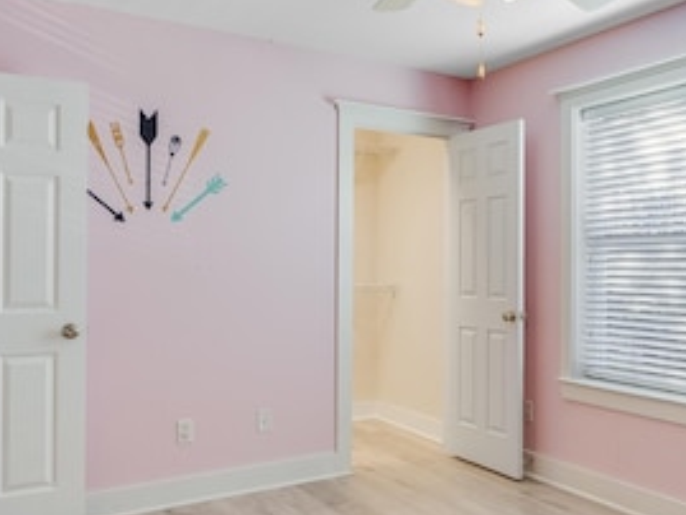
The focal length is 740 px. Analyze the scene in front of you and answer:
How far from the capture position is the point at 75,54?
3914 mm

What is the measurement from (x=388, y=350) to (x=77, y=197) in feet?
9.57

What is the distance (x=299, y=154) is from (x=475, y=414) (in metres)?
1.86

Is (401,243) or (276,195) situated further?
(401,243)

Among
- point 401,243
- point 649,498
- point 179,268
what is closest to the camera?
point 649,498

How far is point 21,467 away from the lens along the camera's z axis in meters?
3.61

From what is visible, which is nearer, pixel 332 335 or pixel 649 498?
pixel 649 498

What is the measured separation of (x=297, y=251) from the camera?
4356 mm

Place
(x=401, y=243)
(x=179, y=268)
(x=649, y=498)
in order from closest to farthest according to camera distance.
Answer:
(x=649, y=498) → (x=179, y=268) → (x=401, y=243)

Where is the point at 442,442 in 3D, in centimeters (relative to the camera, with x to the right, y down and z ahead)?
(70, 128, 509)

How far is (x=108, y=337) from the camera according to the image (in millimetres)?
3940

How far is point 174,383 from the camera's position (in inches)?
160

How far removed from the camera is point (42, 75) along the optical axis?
12.7ft

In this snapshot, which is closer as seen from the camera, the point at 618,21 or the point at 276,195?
the point at 618,21

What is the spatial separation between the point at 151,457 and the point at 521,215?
2.30m

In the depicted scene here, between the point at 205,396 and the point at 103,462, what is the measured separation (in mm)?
552

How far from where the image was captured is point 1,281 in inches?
141

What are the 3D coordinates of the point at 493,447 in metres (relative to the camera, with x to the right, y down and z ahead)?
(0.90, 1.12, 4.29)

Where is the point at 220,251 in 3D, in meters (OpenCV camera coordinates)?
(-0.61, -0.03, 4.18)

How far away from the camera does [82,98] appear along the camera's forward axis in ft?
12.2

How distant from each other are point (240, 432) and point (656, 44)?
295 centimetres

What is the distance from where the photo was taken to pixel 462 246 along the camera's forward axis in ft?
15.1

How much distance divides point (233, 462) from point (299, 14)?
2351mm
